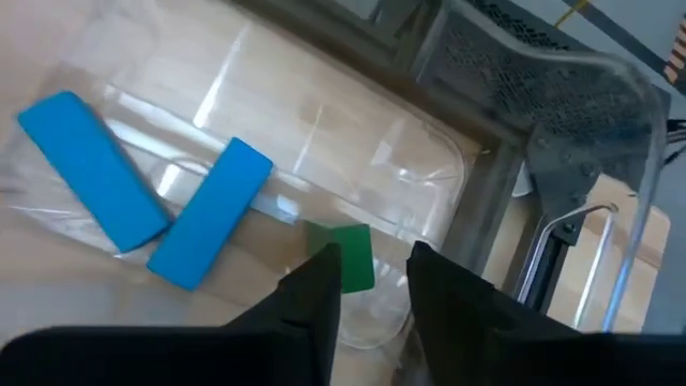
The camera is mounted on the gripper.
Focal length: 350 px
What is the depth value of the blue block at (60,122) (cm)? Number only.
15
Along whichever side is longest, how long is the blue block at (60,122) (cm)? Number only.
8
